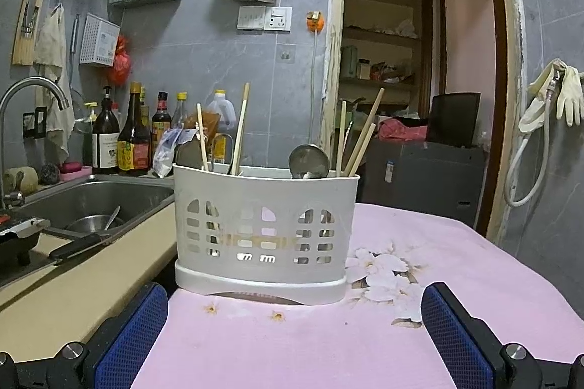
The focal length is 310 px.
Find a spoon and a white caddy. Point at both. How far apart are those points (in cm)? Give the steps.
Spoon: pixel (309, 161), depth ≈ 31.7 cm
White caddy: pixel (266, 231), depth ≈ 28.1 cm
Gap across the image ≈ 8.0 cm
Depth gap = 31.7 - 28.1 = 3.6 cm
Total distance = √(gap across the image² + depth gap²) = √(8.0² + 3.6²) = 8.8 cm
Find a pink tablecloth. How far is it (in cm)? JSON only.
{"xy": [315, 386], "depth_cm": 18.8}
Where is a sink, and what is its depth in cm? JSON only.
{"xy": [110, 201], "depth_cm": 74.1}
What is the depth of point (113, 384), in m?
0.063
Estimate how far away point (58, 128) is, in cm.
61.2
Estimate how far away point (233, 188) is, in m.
0.273
